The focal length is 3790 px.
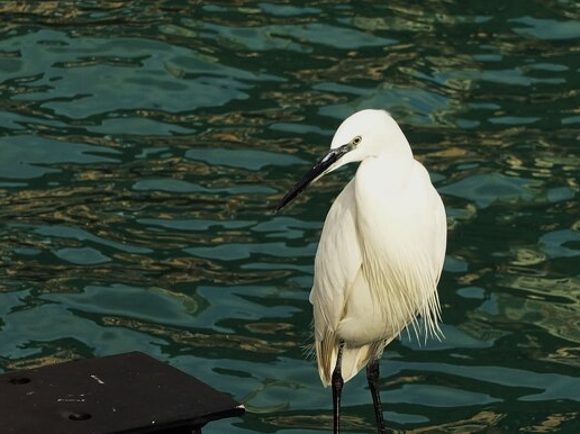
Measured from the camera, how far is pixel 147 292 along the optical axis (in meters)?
17.4

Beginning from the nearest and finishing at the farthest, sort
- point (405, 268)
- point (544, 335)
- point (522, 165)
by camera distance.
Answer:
point (405, 268)
point (544, 335)
point (522, 165)

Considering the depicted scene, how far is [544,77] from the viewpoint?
22.0 m

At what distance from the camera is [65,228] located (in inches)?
731

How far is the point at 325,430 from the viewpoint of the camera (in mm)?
15457

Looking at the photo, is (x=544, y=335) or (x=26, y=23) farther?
(x=26, y=23)

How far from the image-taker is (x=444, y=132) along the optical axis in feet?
68.2

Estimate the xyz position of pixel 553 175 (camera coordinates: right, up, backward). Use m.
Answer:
(1.38, 0.21, -19.85)

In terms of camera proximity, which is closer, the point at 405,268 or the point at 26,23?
the point at 405,268

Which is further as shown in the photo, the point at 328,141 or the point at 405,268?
the point at 328,141

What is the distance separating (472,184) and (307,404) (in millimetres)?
3903

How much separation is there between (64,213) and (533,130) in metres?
3.17

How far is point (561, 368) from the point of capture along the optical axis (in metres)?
16.4

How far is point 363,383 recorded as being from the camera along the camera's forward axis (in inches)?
651

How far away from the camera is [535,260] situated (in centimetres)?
1819

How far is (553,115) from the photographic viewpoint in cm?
2115

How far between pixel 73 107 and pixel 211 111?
30.2 inches

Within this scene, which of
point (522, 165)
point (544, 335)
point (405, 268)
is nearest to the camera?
point (405, 268)

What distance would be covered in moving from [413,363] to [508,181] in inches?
129

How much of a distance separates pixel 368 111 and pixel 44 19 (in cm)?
1215

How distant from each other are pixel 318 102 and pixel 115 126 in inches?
49.0

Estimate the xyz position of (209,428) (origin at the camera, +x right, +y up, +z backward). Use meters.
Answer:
(-0.33, -0.87, -15.57)

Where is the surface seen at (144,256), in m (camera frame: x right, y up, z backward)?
(-0.70, -0.19, -18.12)
